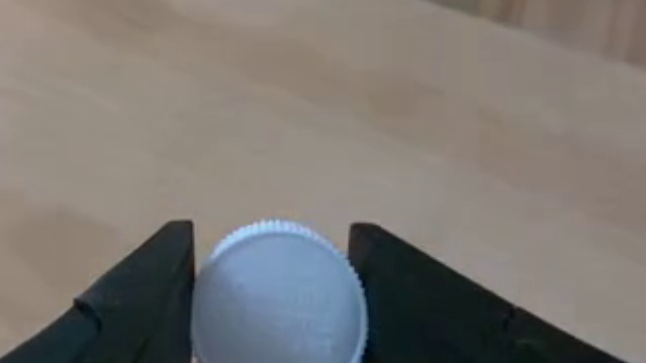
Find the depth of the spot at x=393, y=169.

22.0 centimeters

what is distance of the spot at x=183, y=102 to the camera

21.7 centimeters

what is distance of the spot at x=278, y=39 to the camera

23.0 centimeters

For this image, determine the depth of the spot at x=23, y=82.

21.2 centimeters

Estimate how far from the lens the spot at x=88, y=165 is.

20.6 centimeters

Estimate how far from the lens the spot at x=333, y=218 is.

21.0 centimeters

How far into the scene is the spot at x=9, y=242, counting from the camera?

19.7 centimeters

